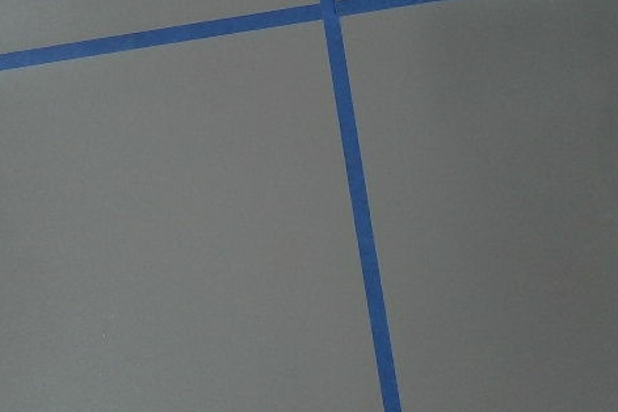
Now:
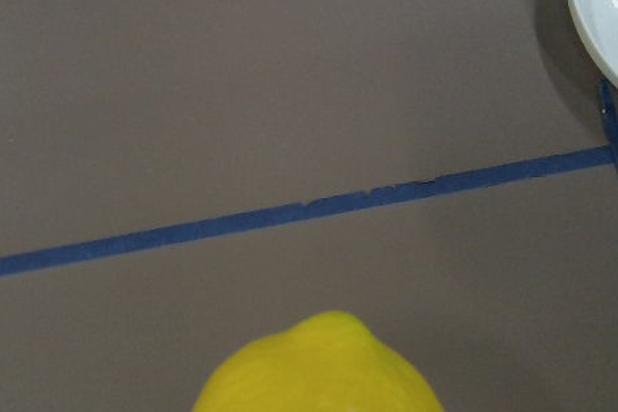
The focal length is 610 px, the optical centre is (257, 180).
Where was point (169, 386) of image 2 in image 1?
[609, 91]
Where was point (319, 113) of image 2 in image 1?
out of view
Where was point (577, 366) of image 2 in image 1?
out of view
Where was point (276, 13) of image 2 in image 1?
out of view
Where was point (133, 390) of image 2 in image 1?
[577, 94]
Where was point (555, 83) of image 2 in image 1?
out of view
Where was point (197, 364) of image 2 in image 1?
out of view
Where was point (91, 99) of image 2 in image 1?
out of view
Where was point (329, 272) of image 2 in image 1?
out of view
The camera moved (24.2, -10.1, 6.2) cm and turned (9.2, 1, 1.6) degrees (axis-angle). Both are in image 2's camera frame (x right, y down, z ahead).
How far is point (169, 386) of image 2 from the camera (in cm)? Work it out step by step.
In image 1: (609, 91)
Lens distortion: small
Without the rotation = (609, 91) rotated by (-9.2, -1, -1.6) degrees = (590, 181)
Parallax in x = 590 - 169 = 421 px
Pixels from centre = 590 - 257 = 333 px
Depth = (focal length * move right - pixels from centre * move ahead) / parallax = (610 * 24.2 - 333 * 6.2) / 421 = (14762 - 2064.6) / 421 = 12697.4 / 421 = 30.2 cm
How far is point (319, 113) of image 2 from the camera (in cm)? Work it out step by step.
In image 1: out of view, so can't triangulate
Depth ≈ 32.4 cm
